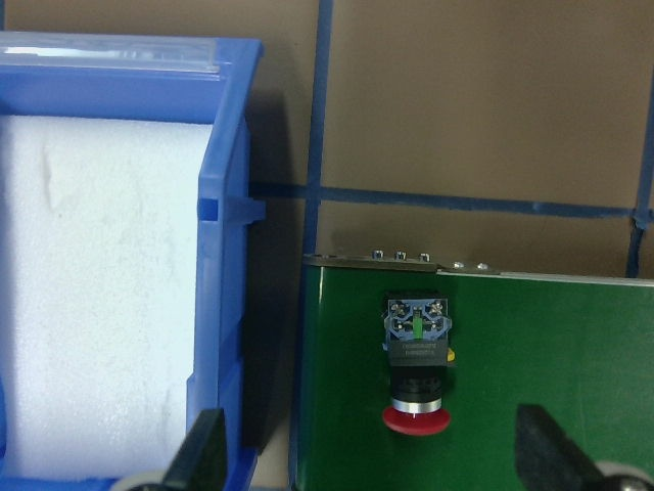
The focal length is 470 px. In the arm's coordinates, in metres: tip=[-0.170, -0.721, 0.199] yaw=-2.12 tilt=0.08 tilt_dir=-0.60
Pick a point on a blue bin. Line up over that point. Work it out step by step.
Blue bin: at (185, 79)
Spot straight below the gripper: (351, 335)
Offset right in the image ≈ -0.096 m
Offset up in the image ≈ 0.157 m
Image right, in the arm's axes = (cos(yaw), sin(yaw)) = (cos(-2.12), sin(-2.12)) = (-0.522, -0.853)
Image up, in the arm's axes = (-sin(yaw), cos(yaw)) = (0.853, -0.522)
Move = offset right × image right + offset up × image up = -0.096 × (-0.522, -0.853) + 0.157 × (0.853, -0.522) = (0.184, 0.000) m
New position = tip + move = (-0.170, -0.721) + (0.184, 0.000) = (0.014, -0.721) m
Distance to move = √(0.184² + 0.000²) = 0.184 m
Lined up before moving (within 0.02 m)? 0.184 ≥ 0.02, so no
